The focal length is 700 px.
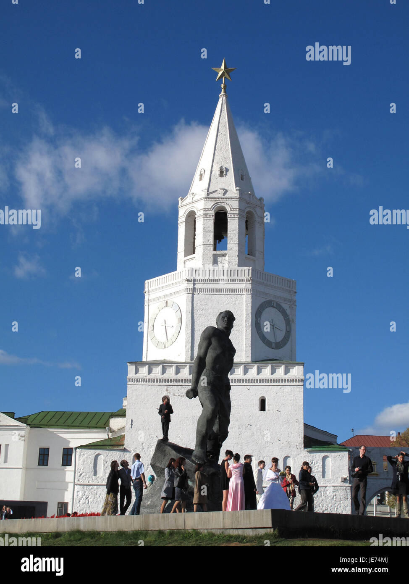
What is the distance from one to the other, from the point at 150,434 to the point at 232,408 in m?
4.54

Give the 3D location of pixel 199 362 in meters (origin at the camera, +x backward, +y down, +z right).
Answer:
(-16.39, 1.67, -0.11)

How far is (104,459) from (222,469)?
2351cm

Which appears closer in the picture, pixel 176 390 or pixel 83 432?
pixel 176 390

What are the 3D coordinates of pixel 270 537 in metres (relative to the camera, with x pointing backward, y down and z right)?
(-10.98, 3.88, 1.04)

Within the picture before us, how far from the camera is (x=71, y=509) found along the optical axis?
38.4 metres

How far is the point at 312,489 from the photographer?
17172 mm

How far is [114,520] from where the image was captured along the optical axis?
12.5m

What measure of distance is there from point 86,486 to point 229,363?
74.2 feet

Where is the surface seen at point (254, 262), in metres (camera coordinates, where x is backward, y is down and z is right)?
(-41.00, -1.72, 2.96)

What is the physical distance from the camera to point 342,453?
36.1 m

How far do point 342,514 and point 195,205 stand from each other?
30380mm

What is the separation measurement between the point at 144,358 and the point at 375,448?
1732 centimetres

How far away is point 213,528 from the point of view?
1170 centimetres

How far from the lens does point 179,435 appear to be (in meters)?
36.2

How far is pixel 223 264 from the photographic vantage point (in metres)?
40.1

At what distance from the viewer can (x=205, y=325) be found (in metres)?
38.7

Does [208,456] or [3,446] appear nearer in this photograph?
[208,456]

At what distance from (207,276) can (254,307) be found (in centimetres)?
319

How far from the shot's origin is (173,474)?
50.1 feet

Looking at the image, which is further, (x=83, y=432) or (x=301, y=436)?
(x=83, y=432)
